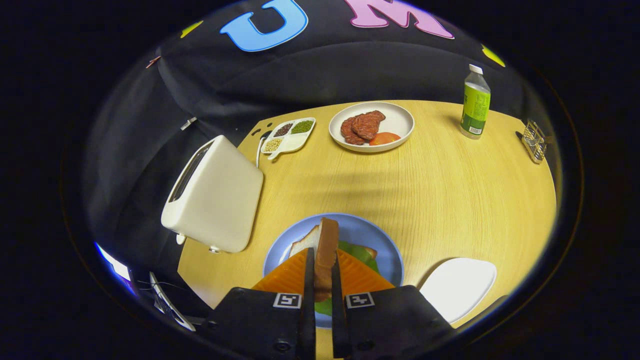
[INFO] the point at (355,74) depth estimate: 39.2 cm
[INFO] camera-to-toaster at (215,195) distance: 21.8 cm
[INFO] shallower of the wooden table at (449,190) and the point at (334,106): the wooden table at (449,190)
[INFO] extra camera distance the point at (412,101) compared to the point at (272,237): 11.5 cm
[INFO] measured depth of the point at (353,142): 31.8 cm
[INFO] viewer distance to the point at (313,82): 45.2 cm
